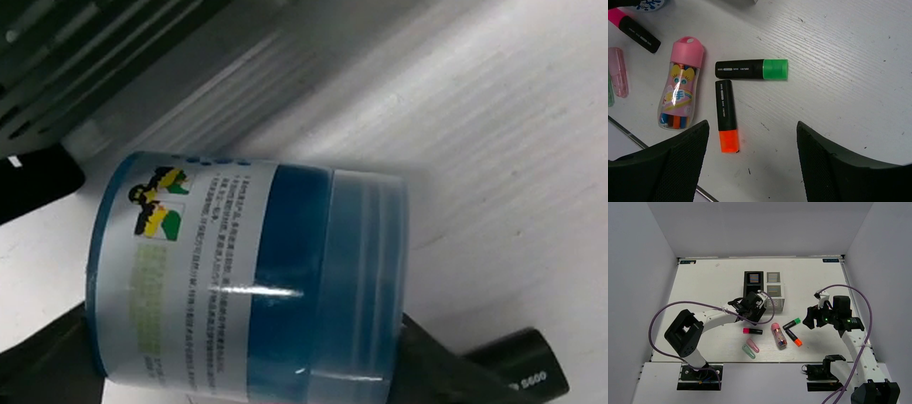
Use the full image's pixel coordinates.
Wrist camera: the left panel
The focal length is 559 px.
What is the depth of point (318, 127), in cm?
16.8
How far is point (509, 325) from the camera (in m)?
0.178
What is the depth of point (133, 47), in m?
0.128
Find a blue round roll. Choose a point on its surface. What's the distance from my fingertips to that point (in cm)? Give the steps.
Where the fingertips would meet: at (242, 317), depth ≈ 14.9 cm
Blue round roll: at (253, 283), depth ≈ 11.8 cm
Ahead = object depth - fingertip depth = 11.8 - 14.9 = -3.1 cm
Right of the fingertips ≈ 0.3 cm
Down from the fingertips ≈ -1.1 cm
Distance = √(ahead² + right² + down²) = √((-3.1)² + 0.3² + (-1.1)²) = 3.3 cm
